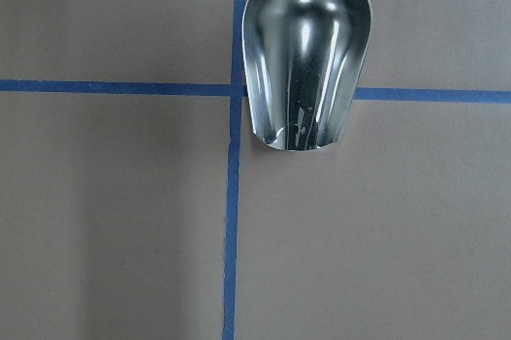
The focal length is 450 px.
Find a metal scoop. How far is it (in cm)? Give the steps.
Location: (306, 15)
Opposite edges: (242, 27), (369, 27)
Size in pixels = 369 - 242 = 127 px
Physical size ≈ 9.4 cm
Distance from the camera = focal length · physical size / size in pixels = 450 · 9.4 / 127 = 33.3 cm
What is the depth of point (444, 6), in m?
0.369
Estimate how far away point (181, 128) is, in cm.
38.1
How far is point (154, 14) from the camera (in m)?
0.384
